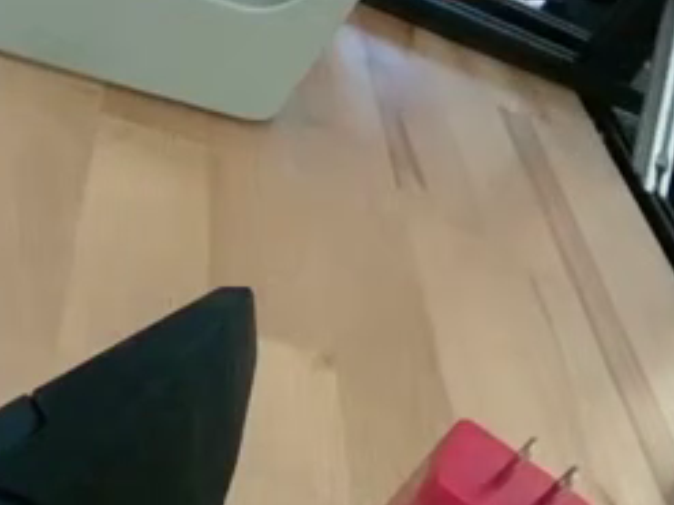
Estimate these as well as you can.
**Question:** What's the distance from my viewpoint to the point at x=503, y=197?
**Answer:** Around 0.466 m

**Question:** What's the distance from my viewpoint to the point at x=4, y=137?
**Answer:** Around 0.325 m

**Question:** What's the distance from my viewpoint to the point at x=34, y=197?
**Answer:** Around 0.312 m

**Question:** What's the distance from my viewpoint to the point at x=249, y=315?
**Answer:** Around 0.107 m

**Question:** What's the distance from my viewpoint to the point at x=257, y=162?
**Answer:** Around 0.386 m

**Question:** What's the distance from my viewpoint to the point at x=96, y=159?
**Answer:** Around 0.340 m

